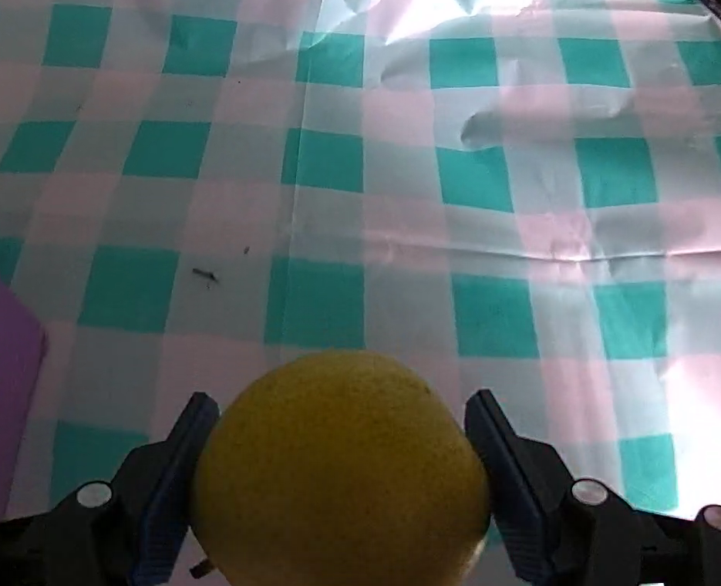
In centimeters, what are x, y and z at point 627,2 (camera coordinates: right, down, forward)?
(25.1, -26.7, 32.9)

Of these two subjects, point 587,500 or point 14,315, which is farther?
point 14,315

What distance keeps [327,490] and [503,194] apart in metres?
0.311

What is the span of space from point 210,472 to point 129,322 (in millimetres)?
197

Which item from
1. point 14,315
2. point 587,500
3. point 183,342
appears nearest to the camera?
point 587,500

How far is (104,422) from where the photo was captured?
0.222 m

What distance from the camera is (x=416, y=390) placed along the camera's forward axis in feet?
0.315

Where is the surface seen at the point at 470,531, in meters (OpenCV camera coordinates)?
(0.022, 0.047, 0.083)

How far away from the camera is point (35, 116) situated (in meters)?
0.301

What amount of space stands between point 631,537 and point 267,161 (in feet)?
1.008

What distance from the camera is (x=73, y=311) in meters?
0.245

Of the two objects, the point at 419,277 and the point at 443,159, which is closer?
the point at 419,277

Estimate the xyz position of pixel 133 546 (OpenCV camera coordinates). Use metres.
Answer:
(-0.038, 0.044, 0.066)

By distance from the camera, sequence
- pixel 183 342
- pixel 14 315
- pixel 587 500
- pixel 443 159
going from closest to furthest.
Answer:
pixel 587 500
pixel 14 315
pixel 183 342
pixel 443 159

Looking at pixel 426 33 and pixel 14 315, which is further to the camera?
pixel 426 33

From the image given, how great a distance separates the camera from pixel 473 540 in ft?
0.275

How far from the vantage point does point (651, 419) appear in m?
0.282

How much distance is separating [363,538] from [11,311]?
0.688 ft

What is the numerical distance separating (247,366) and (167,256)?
8.6 centimetres

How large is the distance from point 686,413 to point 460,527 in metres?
0.305

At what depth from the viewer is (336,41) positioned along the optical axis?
371mm

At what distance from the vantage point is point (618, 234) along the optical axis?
1.009 feet

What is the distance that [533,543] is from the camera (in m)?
0.073
